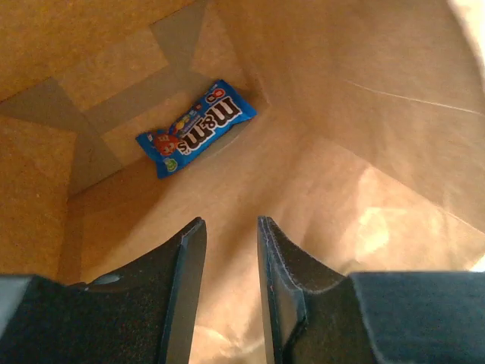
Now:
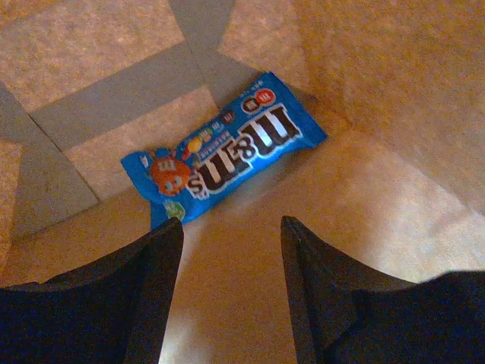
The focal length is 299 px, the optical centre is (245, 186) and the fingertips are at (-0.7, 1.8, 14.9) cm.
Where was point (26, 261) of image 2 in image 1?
[79, 210]
